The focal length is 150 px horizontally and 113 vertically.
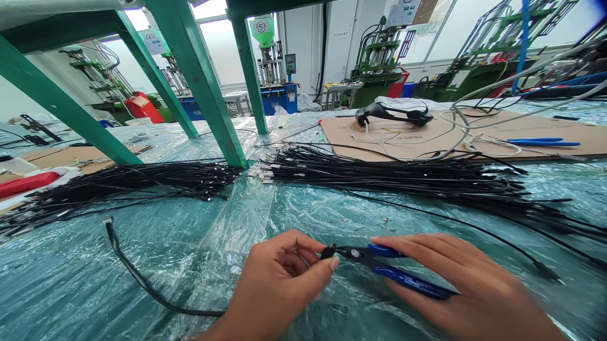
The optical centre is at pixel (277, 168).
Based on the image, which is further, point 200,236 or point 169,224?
point 169,224

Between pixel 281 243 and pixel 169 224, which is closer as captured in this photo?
pixel 281 243

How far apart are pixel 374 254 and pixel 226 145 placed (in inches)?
14.50

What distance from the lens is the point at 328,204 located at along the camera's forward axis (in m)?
0.30

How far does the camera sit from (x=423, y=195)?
0.30m

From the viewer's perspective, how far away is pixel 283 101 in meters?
2.90

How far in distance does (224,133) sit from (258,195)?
0.21 m

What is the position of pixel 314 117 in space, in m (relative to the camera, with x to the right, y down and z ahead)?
(0.224, -0.407, 0.891)

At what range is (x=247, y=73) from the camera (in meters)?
0.51

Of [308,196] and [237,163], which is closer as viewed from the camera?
[308,196]

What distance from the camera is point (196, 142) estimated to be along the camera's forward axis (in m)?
0.72

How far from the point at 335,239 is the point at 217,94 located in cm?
40.1

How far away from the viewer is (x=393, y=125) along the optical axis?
629mm

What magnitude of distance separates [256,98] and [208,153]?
34.4cm

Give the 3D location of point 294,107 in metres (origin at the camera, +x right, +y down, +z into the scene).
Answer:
(0.331, -1.541, 2.854)

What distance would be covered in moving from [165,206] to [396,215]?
0.47 metres

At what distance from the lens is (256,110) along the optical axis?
0.61 metres

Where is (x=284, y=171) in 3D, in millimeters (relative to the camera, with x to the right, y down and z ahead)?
(21, 15, 397)

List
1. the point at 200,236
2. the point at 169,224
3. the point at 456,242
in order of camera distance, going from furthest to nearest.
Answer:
the point at 169,224
the point at 200,236
the point at 456,242

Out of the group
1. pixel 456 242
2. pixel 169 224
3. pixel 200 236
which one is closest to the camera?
pixel 456 242

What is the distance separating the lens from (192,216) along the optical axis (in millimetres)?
307

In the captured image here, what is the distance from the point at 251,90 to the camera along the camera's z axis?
1.811ft

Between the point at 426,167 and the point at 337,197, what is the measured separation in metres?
0.23
